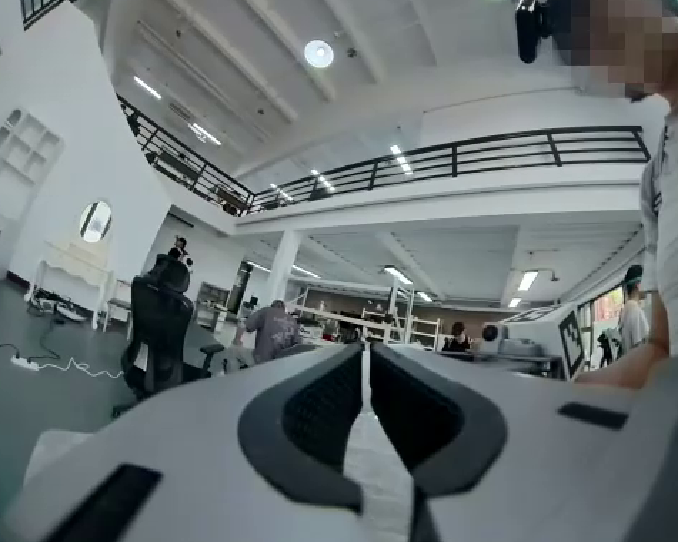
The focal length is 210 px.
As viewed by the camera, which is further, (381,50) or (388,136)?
(388,136)

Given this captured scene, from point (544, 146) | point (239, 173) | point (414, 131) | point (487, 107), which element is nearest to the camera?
point (544, 146)

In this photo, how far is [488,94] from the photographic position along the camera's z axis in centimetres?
229.5

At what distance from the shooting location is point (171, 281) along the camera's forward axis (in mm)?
1132

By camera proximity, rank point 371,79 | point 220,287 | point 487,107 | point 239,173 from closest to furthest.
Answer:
point 487,107, point 371,79, point 220,287, point 239,173

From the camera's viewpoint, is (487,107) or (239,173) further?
(239,173)

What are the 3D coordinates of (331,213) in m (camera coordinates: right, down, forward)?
(-0.118, -0.870, 3.174)

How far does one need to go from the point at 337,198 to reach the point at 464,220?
1.796 m

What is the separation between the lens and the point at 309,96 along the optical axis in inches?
181.84

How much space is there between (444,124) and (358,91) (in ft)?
8.793

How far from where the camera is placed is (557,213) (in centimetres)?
141.7

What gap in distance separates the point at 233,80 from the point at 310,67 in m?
2.423

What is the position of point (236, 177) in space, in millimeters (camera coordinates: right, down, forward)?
(-3782, -3247, 7016)

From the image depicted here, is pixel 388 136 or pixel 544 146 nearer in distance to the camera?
pixel 544 146

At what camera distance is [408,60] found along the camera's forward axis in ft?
10.012

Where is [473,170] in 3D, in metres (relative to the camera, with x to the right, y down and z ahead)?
(1.702, -1.256, 2.225)

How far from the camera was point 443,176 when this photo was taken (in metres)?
2.437

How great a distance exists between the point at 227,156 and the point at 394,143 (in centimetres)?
628.1

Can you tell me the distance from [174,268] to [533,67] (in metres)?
5.449

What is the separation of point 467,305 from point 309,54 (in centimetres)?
728.6

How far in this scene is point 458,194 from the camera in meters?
2.053

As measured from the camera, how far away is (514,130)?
198.6 centimetres

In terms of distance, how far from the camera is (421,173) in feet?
9.554
